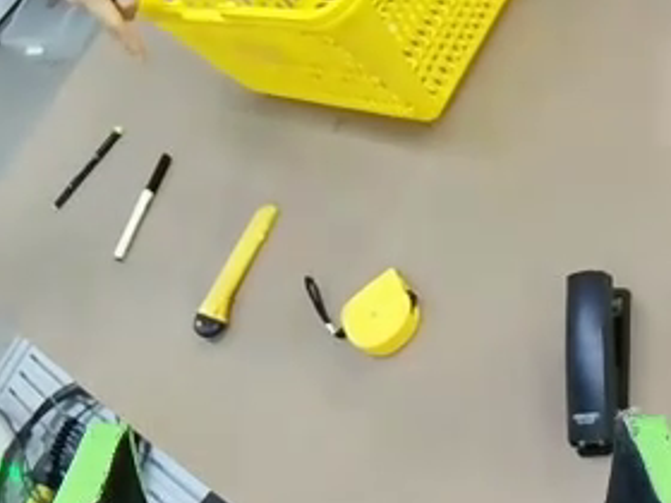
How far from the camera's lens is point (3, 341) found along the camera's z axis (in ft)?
8.84

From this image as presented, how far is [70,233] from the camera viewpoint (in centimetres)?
103.4

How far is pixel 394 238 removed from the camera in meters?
0.74

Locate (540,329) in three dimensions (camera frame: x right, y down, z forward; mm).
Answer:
(148, 58, 617)

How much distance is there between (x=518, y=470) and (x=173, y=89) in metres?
0.69

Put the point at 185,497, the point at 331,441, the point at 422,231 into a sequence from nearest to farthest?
the point at 331,441 → the point at 422,231 → the point at 185,497

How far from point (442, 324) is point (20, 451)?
2.250ft

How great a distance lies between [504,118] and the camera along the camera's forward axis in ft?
2.41

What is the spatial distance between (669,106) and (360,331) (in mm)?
302

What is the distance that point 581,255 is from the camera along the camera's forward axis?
2.057 feet

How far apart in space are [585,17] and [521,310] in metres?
0.29

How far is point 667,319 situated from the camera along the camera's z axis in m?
0.56

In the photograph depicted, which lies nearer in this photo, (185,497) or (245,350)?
(245,350)

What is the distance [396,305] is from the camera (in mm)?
673

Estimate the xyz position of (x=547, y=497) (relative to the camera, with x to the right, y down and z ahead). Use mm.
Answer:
(139, 165, 550)

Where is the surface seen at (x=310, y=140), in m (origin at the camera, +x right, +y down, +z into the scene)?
(-0.026, -0.111, 0.865)

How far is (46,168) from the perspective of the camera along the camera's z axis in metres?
1.16

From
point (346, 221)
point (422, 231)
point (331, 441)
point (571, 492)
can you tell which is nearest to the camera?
point (571, 492)

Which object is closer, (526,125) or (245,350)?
(526,125)

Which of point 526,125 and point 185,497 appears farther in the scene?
point 185,497

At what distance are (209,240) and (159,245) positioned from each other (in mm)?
76

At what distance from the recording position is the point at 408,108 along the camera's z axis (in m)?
0.76

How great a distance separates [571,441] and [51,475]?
2.395 ft
